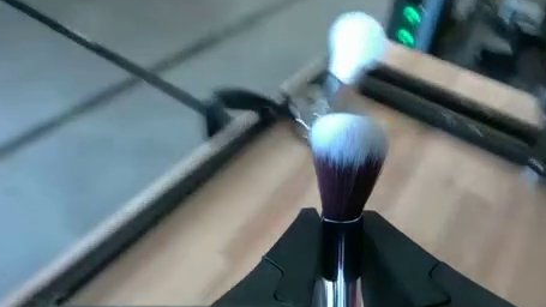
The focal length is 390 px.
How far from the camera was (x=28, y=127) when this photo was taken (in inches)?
69.98

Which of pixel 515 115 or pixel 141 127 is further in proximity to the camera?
pixel 141 127

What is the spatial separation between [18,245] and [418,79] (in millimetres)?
1386

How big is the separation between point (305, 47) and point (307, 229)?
7.698ft

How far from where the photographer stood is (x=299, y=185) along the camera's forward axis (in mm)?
443

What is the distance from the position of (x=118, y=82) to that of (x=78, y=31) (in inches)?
23.96

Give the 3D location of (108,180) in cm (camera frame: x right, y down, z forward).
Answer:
(-63.1, 10.6, 156.3)

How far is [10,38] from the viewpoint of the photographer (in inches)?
90.94

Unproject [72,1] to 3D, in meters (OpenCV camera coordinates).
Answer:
(-1.292, -0.984, 2.671)

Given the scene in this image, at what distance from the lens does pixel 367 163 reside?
8.8 centimetres

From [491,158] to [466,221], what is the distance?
4.81 inches

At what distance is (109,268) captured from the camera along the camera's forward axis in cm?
36.6

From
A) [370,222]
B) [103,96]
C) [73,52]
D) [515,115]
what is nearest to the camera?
[370,222]

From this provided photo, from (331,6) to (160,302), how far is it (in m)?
2.717

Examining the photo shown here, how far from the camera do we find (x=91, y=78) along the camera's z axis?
6.755ft

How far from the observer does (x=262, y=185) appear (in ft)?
1.448

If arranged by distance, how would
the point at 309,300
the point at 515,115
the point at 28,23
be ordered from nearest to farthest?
the point at 309,300
the point at 515,115
the point at 28,23

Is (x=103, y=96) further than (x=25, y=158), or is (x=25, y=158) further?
(x=103, y=96)

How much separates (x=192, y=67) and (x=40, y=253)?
1182 mm

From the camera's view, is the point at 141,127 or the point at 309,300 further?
the point at 141,127

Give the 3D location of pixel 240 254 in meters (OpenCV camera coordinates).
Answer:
(-0.030, 0.098, 0.378)

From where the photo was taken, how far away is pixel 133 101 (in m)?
1.926

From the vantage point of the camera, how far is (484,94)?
563 millimetres
